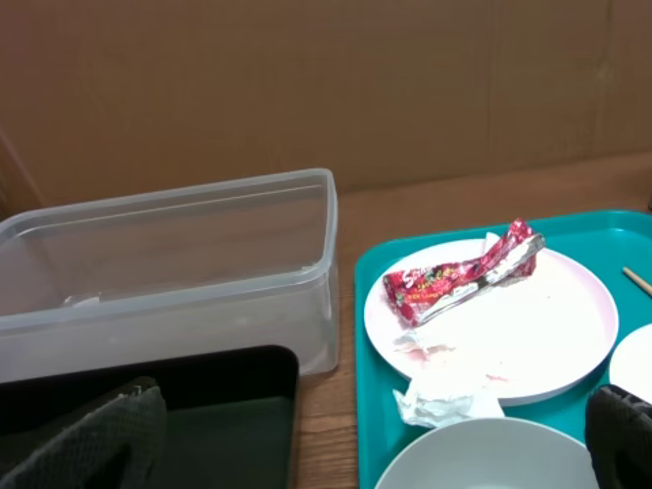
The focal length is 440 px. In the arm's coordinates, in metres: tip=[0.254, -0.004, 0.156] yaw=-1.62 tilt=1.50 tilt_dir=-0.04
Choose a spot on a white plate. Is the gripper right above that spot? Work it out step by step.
White plate: pixel (558, 310)
Where the gripper would land: below the image
Error right in the image ≈ 0.127 m
Error up in the image ≈ 0.206 m
Image right, in the arm's axes = (cos(yaw), sin(yaw)) = (cos(-1.62), sin(-1.62)) = (-0.049, -0.999)
Image up, in the arm's axes = (-sin(yaw), cos(yaw)) = (0.999, -0.049)
Move = error right × image right + error up × image up = 0.127 × (-0.049, -0.999) + 0.206 × (0.999, -0.049) = (0.200, -0.137) m
New position = tip + move = (0.254, -0.004) + (0.200, -0.137) = (0.454, -0.141) m
Length of the move = √(0.200² + (-0.137)²) = 0.242 m
Lined up (within 0.02 m)? 0.242 ≥ 0.02, so no
